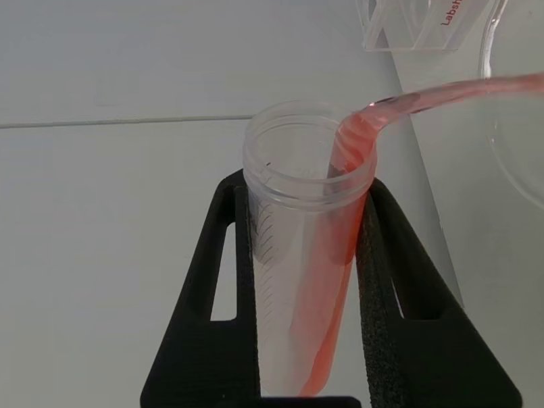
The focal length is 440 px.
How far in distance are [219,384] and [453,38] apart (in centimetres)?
32.4

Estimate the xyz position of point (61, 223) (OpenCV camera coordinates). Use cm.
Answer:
(-18.1, 1.7, 37.0)

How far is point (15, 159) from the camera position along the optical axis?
388 mm

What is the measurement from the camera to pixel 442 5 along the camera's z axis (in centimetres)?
29.4

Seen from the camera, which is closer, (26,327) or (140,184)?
(26,327)

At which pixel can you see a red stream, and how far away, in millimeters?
(478,90), 304 millimeters

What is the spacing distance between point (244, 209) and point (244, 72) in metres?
0.354

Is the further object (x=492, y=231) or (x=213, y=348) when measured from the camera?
(x=492, y=231)

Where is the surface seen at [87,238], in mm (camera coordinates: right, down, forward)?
(-157, 29, 367)

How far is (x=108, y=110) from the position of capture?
0.413 meters

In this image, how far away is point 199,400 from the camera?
6.4 cm

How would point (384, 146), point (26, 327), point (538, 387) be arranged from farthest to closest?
point (384, 146), point (26, 327), point (538, 387)

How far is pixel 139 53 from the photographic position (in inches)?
17.32

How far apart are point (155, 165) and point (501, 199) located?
0.286 m

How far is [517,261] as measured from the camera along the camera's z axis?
309mm

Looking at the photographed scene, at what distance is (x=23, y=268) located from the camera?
0.354 meters

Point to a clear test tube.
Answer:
[302,260]

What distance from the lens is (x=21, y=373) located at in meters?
0.322

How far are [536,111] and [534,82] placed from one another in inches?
0.70
